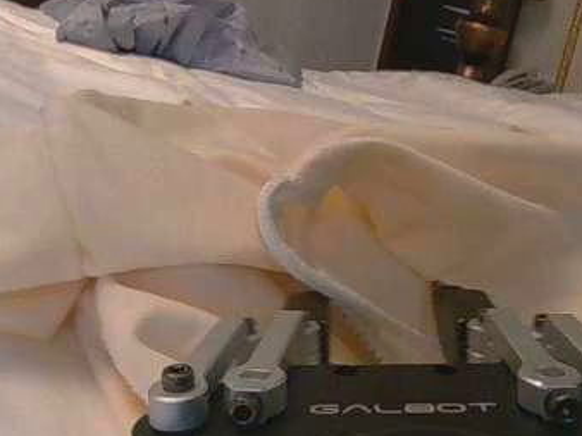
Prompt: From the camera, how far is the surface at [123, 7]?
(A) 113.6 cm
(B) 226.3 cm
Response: A

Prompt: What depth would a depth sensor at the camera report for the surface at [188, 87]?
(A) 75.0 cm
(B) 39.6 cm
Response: A

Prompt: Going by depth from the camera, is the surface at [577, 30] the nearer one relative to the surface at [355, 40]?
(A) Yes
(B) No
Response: A

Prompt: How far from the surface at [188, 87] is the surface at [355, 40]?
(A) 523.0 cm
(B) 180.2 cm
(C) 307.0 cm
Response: C

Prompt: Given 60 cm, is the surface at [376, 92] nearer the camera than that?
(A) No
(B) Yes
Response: A

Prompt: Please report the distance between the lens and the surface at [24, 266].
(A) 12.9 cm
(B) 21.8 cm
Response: B

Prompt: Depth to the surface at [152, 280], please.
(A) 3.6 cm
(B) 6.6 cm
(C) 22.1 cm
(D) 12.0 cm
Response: C

